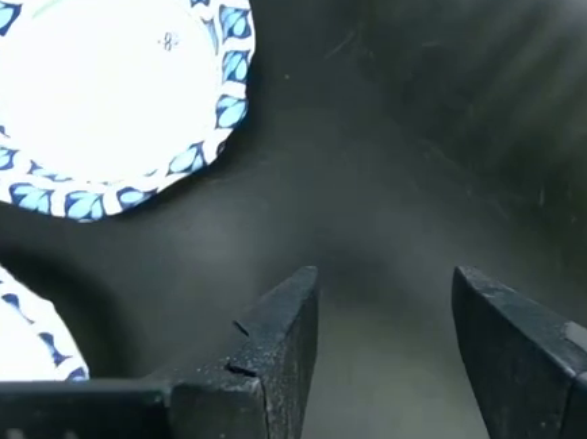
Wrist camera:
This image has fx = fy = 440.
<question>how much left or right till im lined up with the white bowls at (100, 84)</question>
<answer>Left: 17.2 cm.</answer>
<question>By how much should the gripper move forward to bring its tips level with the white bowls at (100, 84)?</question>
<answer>19.1 cm.</answer>
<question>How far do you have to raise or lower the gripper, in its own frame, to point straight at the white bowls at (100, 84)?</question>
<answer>Up: 3.6 cm.</answer>
